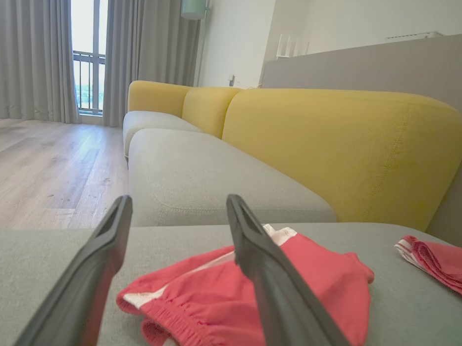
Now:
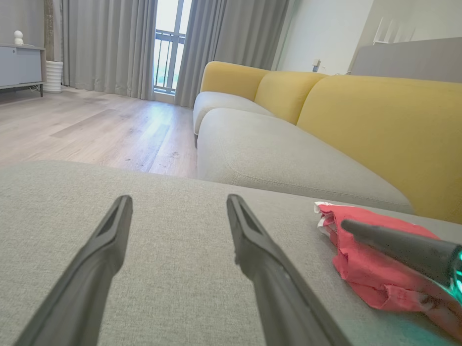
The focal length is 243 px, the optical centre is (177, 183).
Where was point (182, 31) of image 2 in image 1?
[102, 51]
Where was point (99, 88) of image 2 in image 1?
[15, 115]
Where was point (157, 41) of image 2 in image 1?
[75, 62]
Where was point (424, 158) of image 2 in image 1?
[335, 162]
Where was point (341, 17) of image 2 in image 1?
[247, 35]
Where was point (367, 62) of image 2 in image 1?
[275, 75]
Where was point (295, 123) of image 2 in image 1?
[221, 137]
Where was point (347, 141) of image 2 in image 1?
[268, 150]
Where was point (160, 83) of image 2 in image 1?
[85, 105]
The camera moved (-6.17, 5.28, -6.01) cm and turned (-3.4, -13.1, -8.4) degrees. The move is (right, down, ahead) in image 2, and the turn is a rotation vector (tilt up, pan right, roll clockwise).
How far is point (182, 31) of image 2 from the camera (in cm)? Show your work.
Same point in image 1: (102, 51)
Lens distortion: small
With the camera's turn undone = (102, 51) rotated by (3.4, 13.1, 8.4) degrees = (179, 31)
Disparity in x = 179 − 182 = -3 px, too small to triangulate
Depth by eye ≈ 338.4 cm
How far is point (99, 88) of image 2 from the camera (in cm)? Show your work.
Same point in image 1: (15, 115)
Lens distortion: small
With the camera's turn undone = (15, 115) rotated by (3.4, 13.1, 8.4) degrees = (94, 90)
Disparity in x = 94 − 99 = -5 px, too small to triangulate
Depth by eye ≈ 356.6 cm
